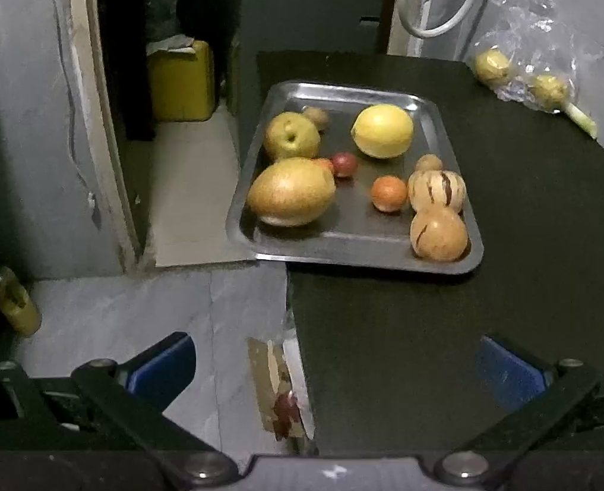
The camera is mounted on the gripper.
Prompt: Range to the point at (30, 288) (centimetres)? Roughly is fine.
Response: approximately 122 centimetres

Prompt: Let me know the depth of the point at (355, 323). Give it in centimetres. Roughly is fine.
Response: approximately 30 centimetres

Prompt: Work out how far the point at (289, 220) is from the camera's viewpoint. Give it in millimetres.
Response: approximately 340 millimetres

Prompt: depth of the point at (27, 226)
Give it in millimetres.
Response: approximately 1090 millimetres

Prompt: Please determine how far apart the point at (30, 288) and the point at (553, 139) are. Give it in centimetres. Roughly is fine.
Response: approximately 143 centimetres

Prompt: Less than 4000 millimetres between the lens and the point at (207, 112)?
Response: yes

